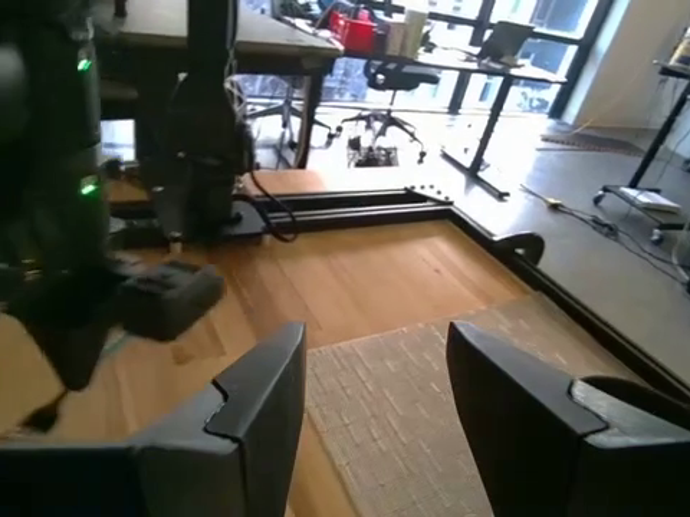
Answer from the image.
The point at 673,305 and the point at 308,252 differ in depth, and the closer of them is the point at 308,252.
From the lens, the point at 548,313 is about 0.56 m away.
From the point at 555,28 to the point at 281,109 it is 3.31 m.
